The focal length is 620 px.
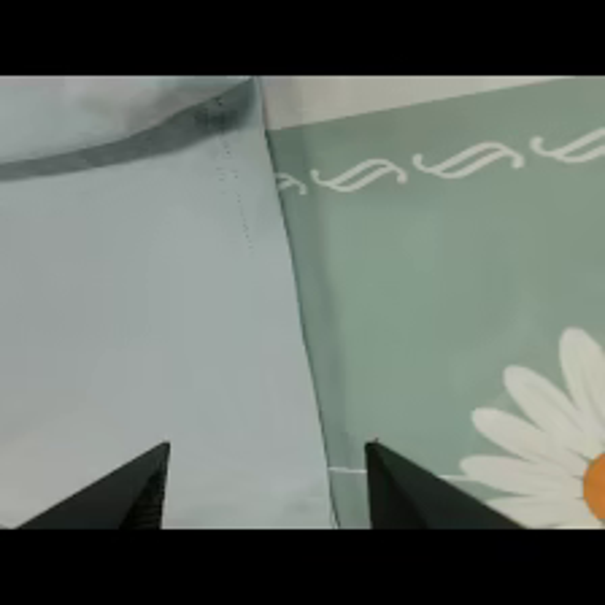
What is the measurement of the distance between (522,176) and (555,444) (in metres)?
0.094

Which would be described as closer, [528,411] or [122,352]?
[528,411]

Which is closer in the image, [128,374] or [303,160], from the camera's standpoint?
[303,160]

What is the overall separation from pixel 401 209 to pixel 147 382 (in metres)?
0.139

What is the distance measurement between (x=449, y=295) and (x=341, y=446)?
0.259ft

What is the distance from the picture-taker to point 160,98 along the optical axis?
227 millimetres

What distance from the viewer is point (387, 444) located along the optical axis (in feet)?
0.805

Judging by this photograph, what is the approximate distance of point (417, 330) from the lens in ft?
0.730

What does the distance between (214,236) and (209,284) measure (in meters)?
0.021

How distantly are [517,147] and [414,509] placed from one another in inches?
4.44

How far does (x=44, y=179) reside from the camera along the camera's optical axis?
262 millimetres

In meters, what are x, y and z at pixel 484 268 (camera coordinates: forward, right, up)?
(0.205, 0.074, 0.023)

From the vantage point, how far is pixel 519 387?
216 millimetres

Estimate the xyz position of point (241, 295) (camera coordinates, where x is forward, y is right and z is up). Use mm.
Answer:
(245, -8, 17)

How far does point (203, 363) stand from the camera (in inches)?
10.46

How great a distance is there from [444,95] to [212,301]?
0.115 m

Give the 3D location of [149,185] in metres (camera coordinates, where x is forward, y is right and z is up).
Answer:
(0.243, -0.044, 0.060)

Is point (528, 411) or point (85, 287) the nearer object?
point (528, 411)

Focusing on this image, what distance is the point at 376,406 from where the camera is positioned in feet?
0.789

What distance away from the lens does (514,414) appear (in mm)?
220

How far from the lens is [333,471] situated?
26.1 cm
